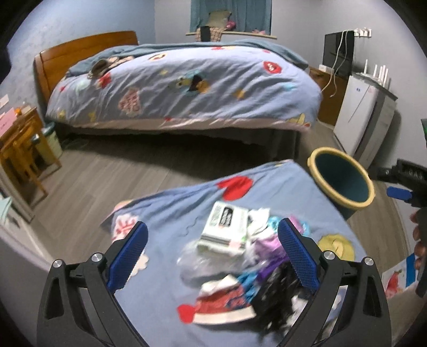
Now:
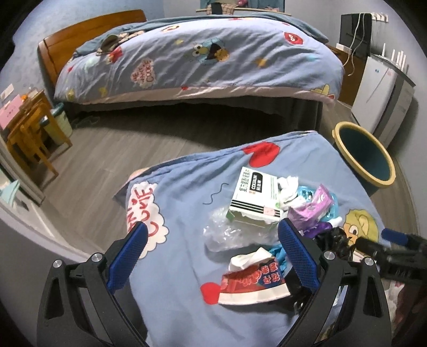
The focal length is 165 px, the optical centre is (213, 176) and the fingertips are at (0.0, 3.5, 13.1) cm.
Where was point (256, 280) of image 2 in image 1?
[224, 303]
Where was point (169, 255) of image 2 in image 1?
[149, 280]
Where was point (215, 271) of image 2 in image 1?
[189, 295]
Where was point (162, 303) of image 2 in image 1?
[144, 321]
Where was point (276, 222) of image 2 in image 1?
[240, 254]
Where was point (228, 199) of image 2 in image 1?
[202, 232]
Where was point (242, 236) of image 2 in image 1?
[211, 265]
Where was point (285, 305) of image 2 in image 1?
[255, 324]
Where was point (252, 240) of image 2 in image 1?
[221, 269]
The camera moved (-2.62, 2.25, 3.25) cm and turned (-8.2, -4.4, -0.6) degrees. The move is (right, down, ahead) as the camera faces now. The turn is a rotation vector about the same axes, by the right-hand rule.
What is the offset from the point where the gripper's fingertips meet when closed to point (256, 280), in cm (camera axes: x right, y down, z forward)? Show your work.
Same point in image 1: (224, 303)
Lens distortion: too large to triangulate
Depth by eye: about 18.1 cm
Right of the camera: about 5.6 cm
Down from the camera: about 13.7 cm
Offset = (right, down, depth) - fingertips = (5.6, 13.7, 18.1) - (0.0, 3.5, 13.1) = (5.6, 10.2, 5.0) cm
Between the fingers? no
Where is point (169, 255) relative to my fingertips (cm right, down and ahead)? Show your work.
Same point in image 1: (149, 280)
Lens distortion: too large to triangulate
Depth by eye: about 23.1 cm
Right of the camera: about -7.0 cm
Down from the camera: about 12.5 cm
Offset = (right, down, depth) - fingertips = (-7.0, 12.5, 23.1) - (0.0, 3.5, 13.1) = (-7.0, 9.0, 10.0) cm
Between the fingers? no
